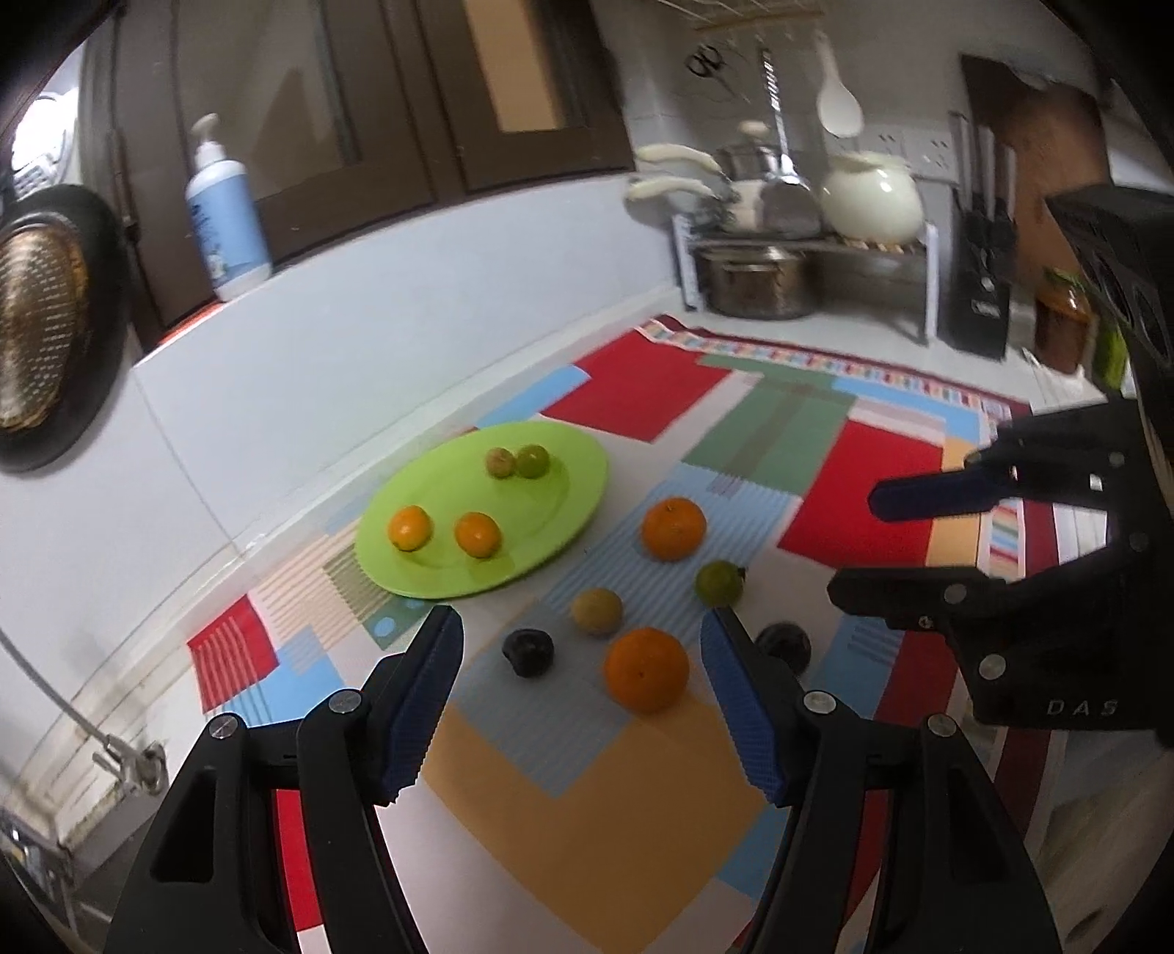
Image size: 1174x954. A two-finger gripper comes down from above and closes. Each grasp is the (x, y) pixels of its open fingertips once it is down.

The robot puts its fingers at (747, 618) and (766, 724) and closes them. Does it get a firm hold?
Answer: No

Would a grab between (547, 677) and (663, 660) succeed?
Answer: No

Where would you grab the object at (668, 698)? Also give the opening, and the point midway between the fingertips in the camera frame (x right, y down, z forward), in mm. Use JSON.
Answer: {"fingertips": [[590, 693], [710, 667]], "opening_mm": 62, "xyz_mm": [34, 92, 210]}

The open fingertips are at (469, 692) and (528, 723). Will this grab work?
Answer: No

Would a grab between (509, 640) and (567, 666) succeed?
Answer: Yes

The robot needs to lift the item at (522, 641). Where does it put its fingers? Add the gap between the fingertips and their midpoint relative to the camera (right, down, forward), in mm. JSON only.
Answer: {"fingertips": [[499, 674], [568, 641]], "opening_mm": 44, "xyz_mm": [-27, 89, 241]}

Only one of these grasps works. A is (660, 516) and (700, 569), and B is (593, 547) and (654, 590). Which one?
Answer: A

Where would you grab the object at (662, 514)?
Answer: [[628, 547], [723, 536]]

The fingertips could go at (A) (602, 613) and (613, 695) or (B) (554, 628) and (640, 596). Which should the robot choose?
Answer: B

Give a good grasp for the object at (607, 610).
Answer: [[560, 633], [641, 608]]

